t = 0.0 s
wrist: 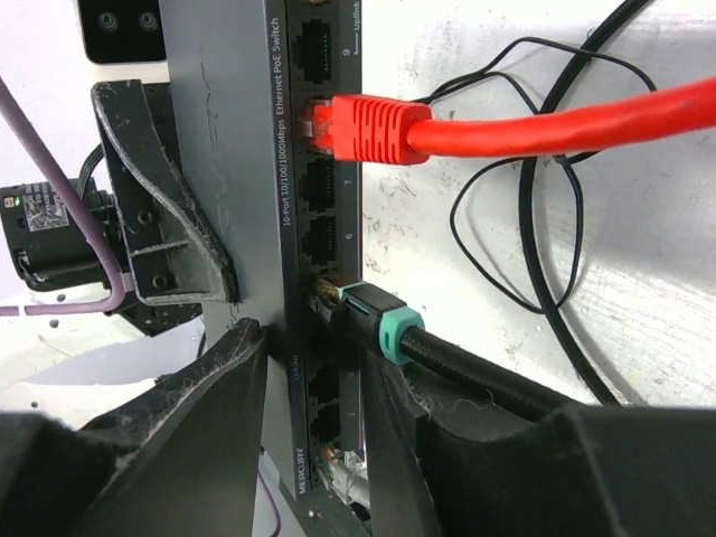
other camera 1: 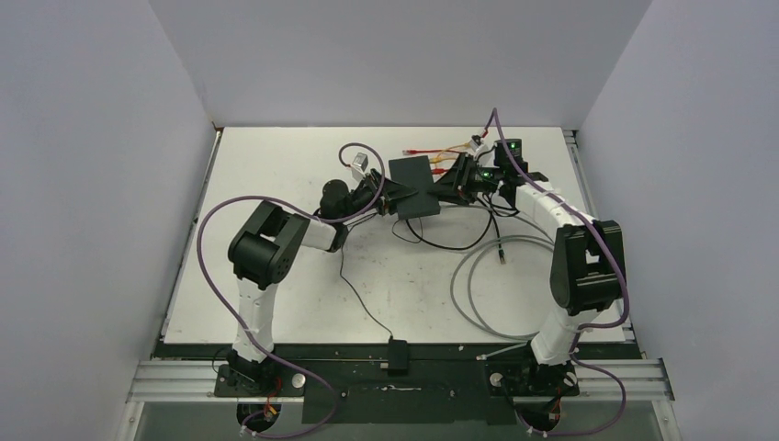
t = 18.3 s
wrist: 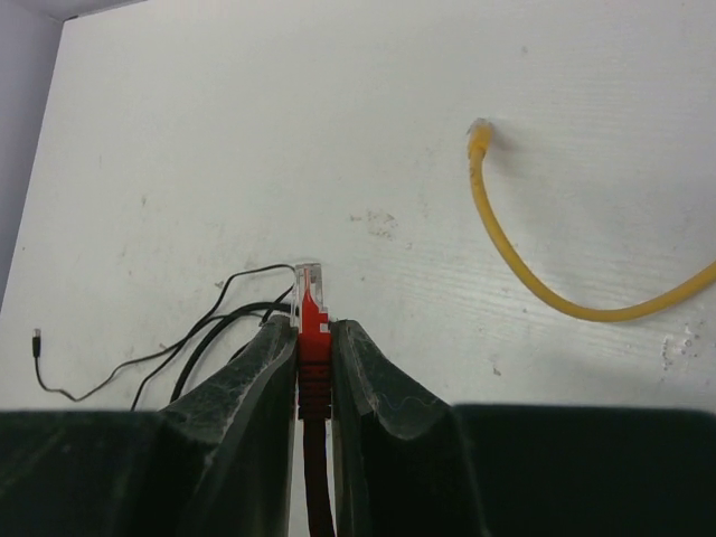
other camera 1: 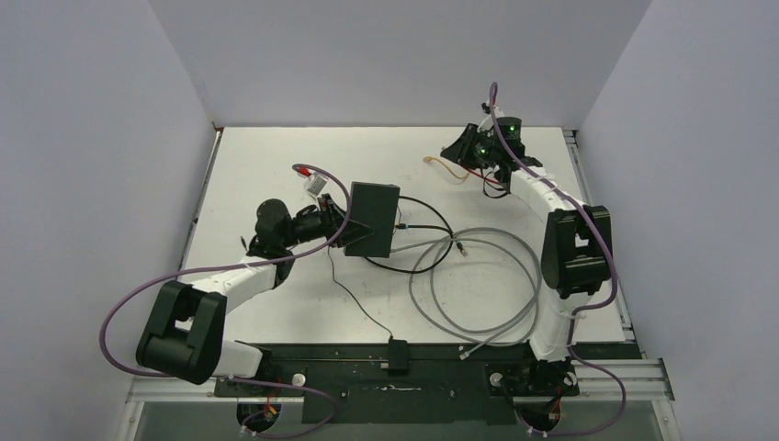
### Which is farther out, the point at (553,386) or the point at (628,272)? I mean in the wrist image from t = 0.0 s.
point at (553,386)

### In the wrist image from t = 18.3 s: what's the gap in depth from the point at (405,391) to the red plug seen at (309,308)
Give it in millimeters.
44

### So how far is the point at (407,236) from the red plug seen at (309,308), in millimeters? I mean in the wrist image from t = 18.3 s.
190

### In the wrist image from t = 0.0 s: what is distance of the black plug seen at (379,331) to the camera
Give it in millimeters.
108

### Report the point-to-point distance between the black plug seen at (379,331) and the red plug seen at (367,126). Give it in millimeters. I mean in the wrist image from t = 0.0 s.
44

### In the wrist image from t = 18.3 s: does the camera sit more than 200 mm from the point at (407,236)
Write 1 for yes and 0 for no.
1

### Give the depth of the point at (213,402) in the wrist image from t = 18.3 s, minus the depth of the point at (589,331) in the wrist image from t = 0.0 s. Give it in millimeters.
-172

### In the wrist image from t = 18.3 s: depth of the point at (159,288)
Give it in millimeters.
454

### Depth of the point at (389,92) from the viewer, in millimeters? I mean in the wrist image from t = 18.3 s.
337

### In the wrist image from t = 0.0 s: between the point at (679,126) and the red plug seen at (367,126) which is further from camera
red plug seen at (367,126)

